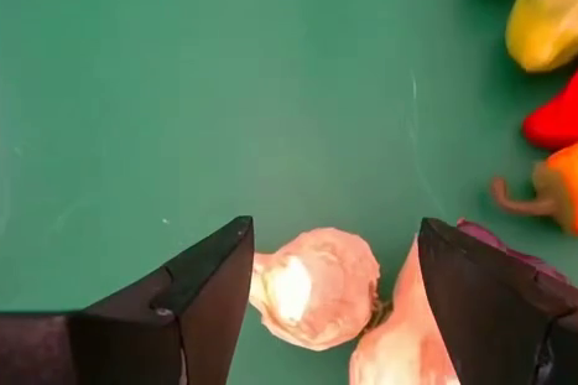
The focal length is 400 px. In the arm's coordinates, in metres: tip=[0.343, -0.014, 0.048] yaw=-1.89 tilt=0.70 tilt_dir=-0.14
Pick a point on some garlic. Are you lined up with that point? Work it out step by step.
Garlic: at (317, 286)
Where the gripper would land, going straight down: (344, 247)
Error right in the image ≈ -0.009 m
Error up in the image ≈ -0.012 m
Image right, in the arm's axes = (cos(yaw), sin(yaw)) = (cos(-1.89), sin(-1.89)) = (-0.314, -0.949)
Image up, in the arm's axes = (-sin(yaw), cos(yaw)) = (0.949, -0.314)
Move = error right * image right + error up * image up = -0.009 * (-0.314, -0.949) + (-0.012) * (0.949, -0.314) = (-0.009, 0.012) m
Goal = tip + move = (0.343, -0.014) + (-0.009, 0.012) = (0.334, -0.002) m
Length of the move = sqrt((-0.009)^2 + 0.012^2) = 0.015 m
Lined up (within 0.02 m)? 0.015 < 0.02, so yes
